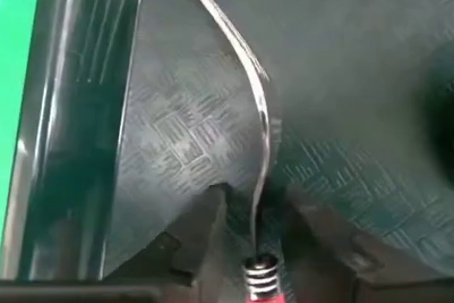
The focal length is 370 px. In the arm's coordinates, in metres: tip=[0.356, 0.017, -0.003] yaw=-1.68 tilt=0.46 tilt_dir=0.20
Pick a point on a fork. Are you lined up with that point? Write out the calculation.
Fork: at (263, 294)
Spot straight below the gripper: (262, 204)
Offset right in the picture ~ 0.000 m
Offset up in the picture ~ -0.025 m
Picture right, in the arm's axes = (cos(yaw), sin(yaw)) = (cos(-1.68), sin(-1.68)) = (-0.109, -0.994)
Picture up, in the arm's axes = (-sin(yaw), cos(yaw)) = (0.994, -0.109)
Move = offset right * picture right + offset up * picture up = 0.000 * (-0.109, -0.994) + (-0.025) * (0.994, -0.109) = (-0.025, 0.003) m
New position = tip + move = (0.356, 0.017) + (-0.025, 0.003) = (0.331, 0.020) m
Length of the move = sqrt((-0.025)**2 + 0.003**2) = 0.025 m
Lined up (within 0.02 m)? 0.025 >= 0.02, so no
